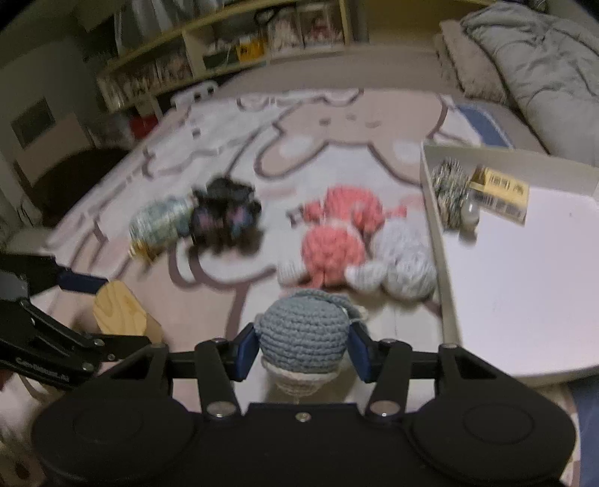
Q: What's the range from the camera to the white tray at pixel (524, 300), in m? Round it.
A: Approx. 0.19 meters
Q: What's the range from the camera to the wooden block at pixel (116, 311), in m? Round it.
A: Approx. 0.18 meters
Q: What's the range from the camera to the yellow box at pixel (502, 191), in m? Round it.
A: Approx. 0.24 meters
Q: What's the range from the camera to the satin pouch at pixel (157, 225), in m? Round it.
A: Approx. 0.28 meters
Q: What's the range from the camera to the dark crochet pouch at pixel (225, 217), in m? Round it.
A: Approx. 0.26 meters
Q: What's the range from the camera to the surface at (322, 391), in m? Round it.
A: Approx. 0.18 meters
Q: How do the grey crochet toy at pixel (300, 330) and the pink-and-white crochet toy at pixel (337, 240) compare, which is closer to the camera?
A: The grey crochet toy
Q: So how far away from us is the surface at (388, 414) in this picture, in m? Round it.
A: Approx. 0.05 meters
